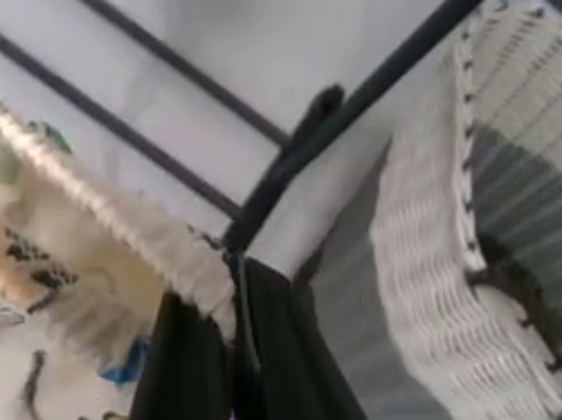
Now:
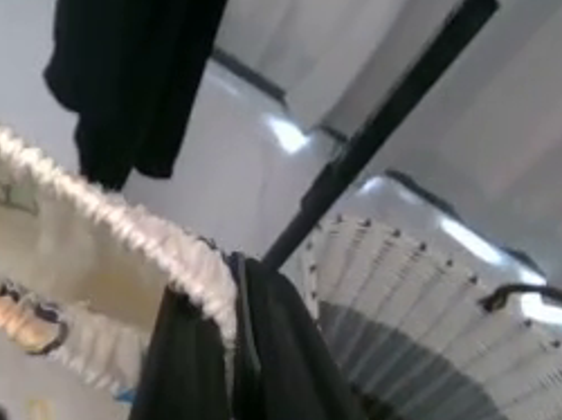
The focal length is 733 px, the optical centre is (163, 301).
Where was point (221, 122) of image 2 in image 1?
out of view
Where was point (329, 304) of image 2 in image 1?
[462, 119]
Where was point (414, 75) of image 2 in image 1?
out of view
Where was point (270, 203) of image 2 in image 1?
[382, 2]
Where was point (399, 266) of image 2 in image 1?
out of view
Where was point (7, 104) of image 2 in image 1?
out of view
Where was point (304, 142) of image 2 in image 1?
out of view
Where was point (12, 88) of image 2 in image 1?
out of view
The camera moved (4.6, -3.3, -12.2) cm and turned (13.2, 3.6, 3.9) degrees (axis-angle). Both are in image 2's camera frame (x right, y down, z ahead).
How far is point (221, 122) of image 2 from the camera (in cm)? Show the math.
In image 1: out of view, so can't triangulate
Depth by eye ≈ 146.8 cm
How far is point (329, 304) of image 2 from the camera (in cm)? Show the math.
In image 1: (462, 119)
Lens distortion: small
With the camera's turn undone = (462, 119) rotated by (-13.2, -3.6, -3.9) degrees = (394, 276)
Disparity in x = 394 - 329 = 65 px
Pixels from centre = 394 - 163 = 231 px
Depth = (focal length · move right - pixels from centre · move ahead) / disparity = (733 · 4.6 - 231 · (-12.2)) / 65 = (3371.8 - (-2818.2)) / 65 = 6190 / 65 = 95.2 cm
